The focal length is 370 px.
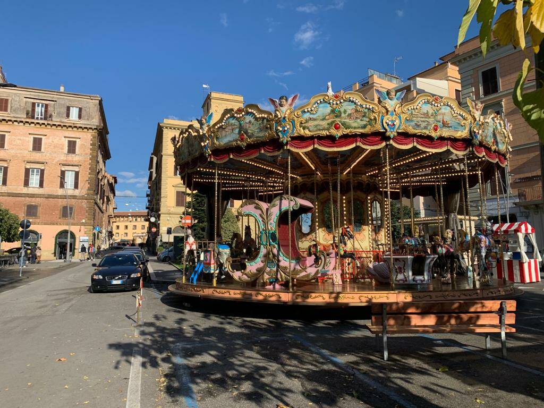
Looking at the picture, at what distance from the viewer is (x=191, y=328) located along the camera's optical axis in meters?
8.27

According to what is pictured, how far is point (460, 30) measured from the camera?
1.30 meters

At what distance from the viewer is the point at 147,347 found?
664cm

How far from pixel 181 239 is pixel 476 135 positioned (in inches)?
1156

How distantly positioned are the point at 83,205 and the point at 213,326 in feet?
136

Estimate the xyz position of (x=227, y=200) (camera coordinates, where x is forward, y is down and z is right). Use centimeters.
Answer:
(1798, -17, -221)

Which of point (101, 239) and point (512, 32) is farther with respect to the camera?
point (101, 239)

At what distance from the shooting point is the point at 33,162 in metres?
42.5

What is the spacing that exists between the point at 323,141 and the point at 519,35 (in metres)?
8.29

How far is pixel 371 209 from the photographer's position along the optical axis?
13805 millimetres

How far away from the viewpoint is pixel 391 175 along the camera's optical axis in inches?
600

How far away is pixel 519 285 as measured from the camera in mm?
16547

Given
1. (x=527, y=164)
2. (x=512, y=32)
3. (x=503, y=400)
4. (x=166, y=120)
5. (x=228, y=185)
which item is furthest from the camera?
(x=166, y=120)

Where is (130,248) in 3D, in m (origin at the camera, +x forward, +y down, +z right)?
(31.11, 3.83, -12.02)

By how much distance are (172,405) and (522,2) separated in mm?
4719

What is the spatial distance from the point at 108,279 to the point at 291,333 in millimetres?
9104

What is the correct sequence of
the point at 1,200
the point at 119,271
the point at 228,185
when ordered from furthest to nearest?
1. the point at 1,200
2. the point at 228,185
3. the point at 119,271

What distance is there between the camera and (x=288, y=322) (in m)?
9.09

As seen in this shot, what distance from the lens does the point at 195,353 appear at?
6.37 m

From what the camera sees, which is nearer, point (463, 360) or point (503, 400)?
point (503, 400)

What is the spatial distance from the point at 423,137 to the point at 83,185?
43.6 m

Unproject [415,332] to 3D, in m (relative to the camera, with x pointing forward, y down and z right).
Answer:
(5.81, 2.05, 2.28)

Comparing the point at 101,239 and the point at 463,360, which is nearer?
the point at 463,360
